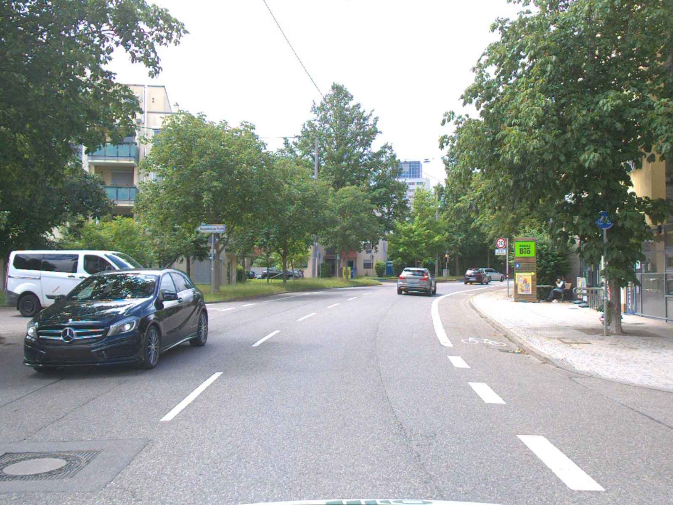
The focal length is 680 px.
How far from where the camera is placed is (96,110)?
13.7m

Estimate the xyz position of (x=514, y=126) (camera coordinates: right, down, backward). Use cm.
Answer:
(445, -299, -1690)

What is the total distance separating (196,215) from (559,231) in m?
19.0

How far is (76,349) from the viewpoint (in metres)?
9.42

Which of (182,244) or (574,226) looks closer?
(574,226)

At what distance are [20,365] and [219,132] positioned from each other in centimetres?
2470

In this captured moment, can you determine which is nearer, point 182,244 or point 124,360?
point 124,360

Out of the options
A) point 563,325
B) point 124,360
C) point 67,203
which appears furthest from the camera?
point 67,203

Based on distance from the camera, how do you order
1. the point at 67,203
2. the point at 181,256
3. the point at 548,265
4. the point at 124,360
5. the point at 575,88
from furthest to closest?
1. the point at 181,256
2. the point at 548,265
3. the point at 67,203
4. the point at 575,88
5. the point at 124,360

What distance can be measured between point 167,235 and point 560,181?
2929 cm

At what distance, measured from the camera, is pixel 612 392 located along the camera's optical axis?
357 inches

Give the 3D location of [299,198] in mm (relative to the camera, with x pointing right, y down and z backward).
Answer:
(-2413, -3333, -44203)

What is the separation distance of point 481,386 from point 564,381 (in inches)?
63.7

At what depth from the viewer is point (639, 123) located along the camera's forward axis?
56.1 feet

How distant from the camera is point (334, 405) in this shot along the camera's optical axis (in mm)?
7760

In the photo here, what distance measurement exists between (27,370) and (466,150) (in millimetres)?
12857

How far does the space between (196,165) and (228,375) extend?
71.5 feet

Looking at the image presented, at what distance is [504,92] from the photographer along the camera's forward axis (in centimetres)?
1597

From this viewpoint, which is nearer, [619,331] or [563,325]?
[619,331]

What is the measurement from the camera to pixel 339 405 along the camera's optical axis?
773cm

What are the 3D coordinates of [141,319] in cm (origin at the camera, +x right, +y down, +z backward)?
(-284, 92, -991)

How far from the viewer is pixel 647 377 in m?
10.5

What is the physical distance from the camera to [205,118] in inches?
1311
